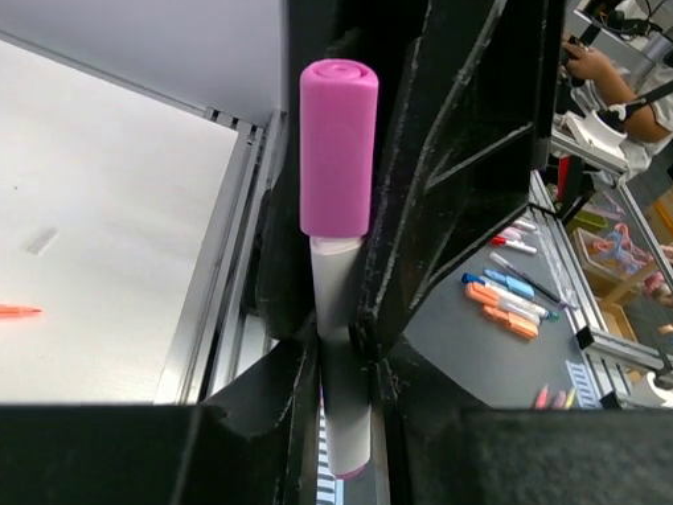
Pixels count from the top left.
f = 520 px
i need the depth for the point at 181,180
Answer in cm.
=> 62.6 centimeters
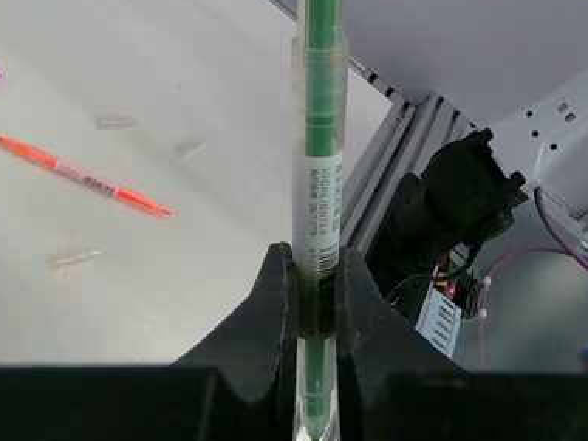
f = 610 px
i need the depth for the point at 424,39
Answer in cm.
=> 80.2 centimeters
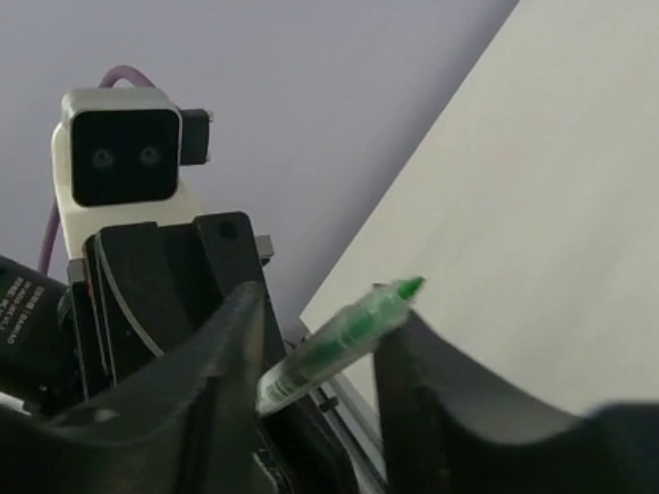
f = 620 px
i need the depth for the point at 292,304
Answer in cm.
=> 78.0 centimeters
